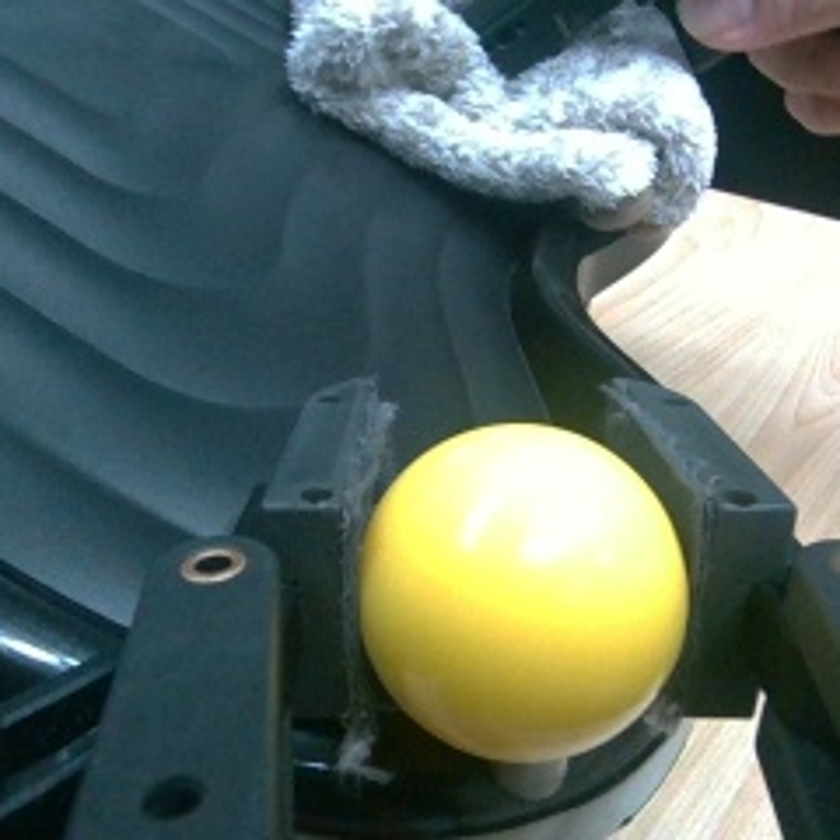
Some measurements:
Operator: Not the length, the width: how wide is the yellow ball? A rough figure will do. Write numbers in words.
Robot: Three centimetres.
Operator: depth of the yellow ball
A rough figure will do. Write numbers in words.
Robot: Seven centimetres.
